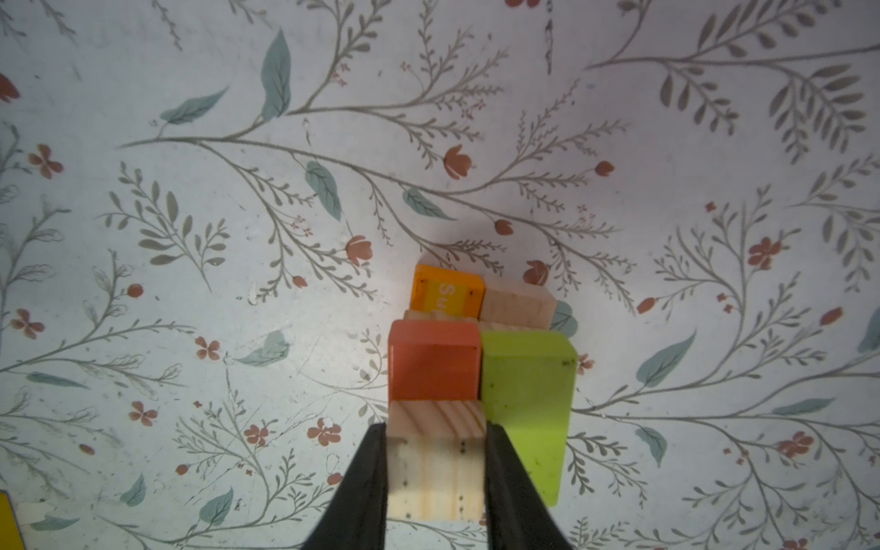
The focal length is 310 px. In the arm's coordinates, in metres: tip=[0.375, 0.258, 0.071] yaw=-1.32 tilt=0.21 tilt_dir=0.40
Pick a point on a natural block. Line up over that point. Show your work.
Natural block: pixel (435, 432)
Where the gripper would land: (433, 444)
Error right in the image: about 0.001 m
Error up in the image: about 0.010 m
Image right, in the arm's axes = (cos(yaw), sin(yaw)) = (cos(-1.32), sin(-1.32)) = (0.248, -0.969)
Image up, in the arm's axes = (-sin(yaw), cos(yaw)) = (0.969, 0.248)
Move = error right * image right + error up * image up = 0.001 * (0.248, -0.969) + 0.010 * (0.969, 0.248) = (0.010, 0.002) m
New position = tip + move = (0.375, 0.258) + (0.010, 0.002) = (0.385, 0.260) m
Length of the move = sqrt(0.010^2 + 0.002^2) = 0.010 m
Lined up already (within 0.02 m)? 0.010 < 0.02, so yes
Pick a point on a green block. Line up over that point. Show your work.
Green block: pixel (530, 360)
Where the gripper would land: (433, 444)
Error right in the image: about 0.030 m
Error up in the image: about 0.023 m
Image right, in the arm's axes = (cos(yaw), sin(yaw)) = (cos(-1.32), sin(-1.32)) = (0.248, -0.969)
Image up, in the arm's axes = (-sin(yaw), cos(yaw)) = (0.969, 0.248)
Move = error right * image right + error up * image up = 0.030 * (0.248, -0.969) + 0.023 * (0.969, 0.248) = (0.030, -0.023) m
New position = tip + move = (0.375, 0.258) + (0.030, -0.023) = (0.405, 0.235) m
Length of the move = sqrt(0.030^2 + (-0.023)^2) = 0.038 m
Lined up already (within 0.02 m)? 0.038 >= 0.02, so no
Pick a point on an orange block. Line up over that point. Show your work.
Orange block: pixel (435, 350)
Where the gripper would land: (433, 444)
Error right in the image: about 0.000 m
Error up in the image: about 0.026 m
Image right, in the arm's axes = (cos(yaw), sin(yaw)) = (cos(-1.32), sin(-1.32)) = (0.248, -0.969)
Image up, in the arm's axes = (-sin(yaw), cos(yaw)) = (0.969, 0.248)
Move = error right * image right + error up * image up = 0.000 * (0.248, -0.969) + 0.026 * (0.969, 0.248) = (0.025, 0.006) m
New position = tip + move = (0.375, 0.258) + (0.025, 0.006) = (0.400, 0.264) m
Length of the move = sqrt(0.025^2 + 0.006^2) = 0.026 m
Lined up already (within 0.02 m)? 0.026 >= 0.02, so no
